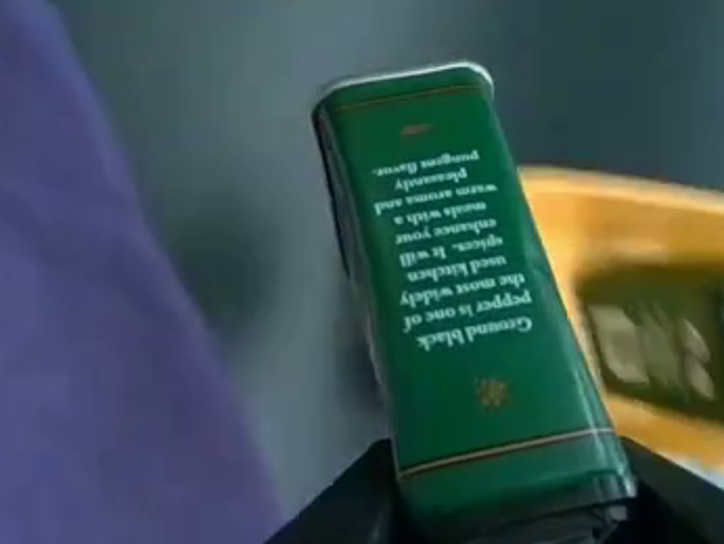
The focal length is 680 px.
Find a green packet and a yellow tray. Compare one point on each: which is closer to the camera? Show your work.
Green packet: at (513, 478), depth ≈ 8.5 cm
Yellow tray: at (612, 220), depth ≈ 25.8 cm
Comparison: 8.5 < 25.8
Answer: green packet
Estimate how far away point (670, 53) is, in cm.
30.9
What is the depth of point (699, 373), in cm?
26.5
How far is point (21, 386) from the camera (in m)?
0.216
